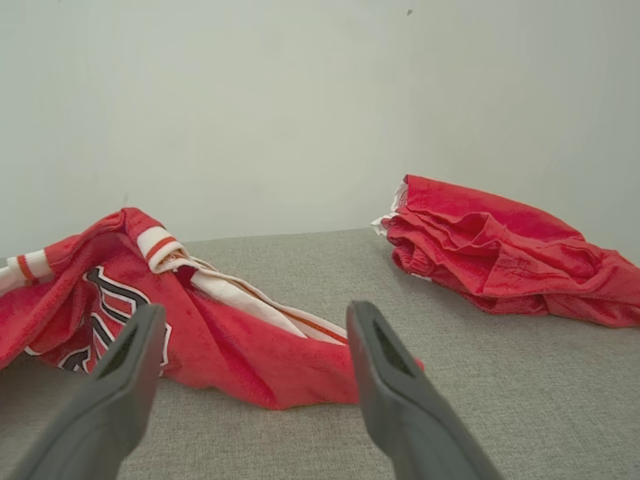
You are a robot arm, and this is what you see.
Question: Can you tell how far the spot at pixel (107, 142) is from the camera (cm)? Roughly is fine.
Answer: 58

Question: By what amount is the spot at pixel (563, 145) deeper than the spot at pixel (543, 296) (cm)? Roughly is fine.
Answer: 35

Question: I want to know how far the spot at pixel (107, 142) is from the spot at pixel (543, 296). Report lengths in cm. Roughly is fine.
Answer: 53

